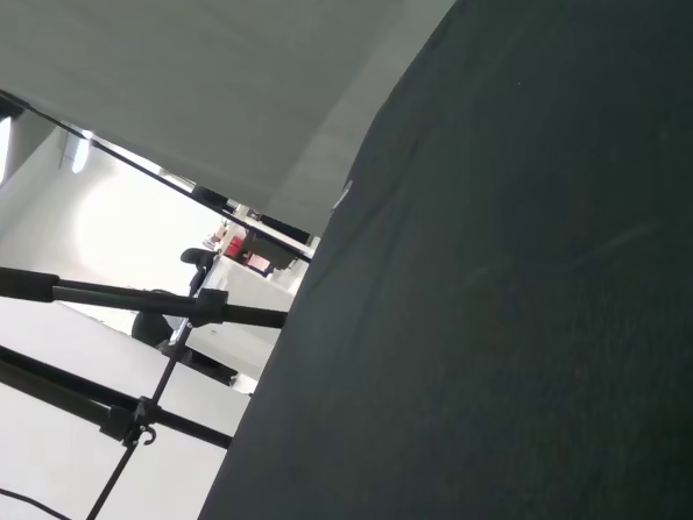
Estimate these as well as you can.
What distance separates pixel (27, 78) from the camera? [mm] Approximately 2245 mm.
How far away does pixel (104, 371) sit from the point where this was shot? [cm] 233.8 cm from the camera.
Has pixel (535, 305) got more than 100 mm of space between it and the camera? yes
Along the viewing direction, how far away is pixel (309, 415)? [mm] I'd estimate 431 mm.
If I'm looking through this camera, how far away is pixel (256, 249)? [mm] 6145 mm.
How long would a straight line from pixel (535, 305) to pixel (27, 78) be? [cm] ~234.5 cm
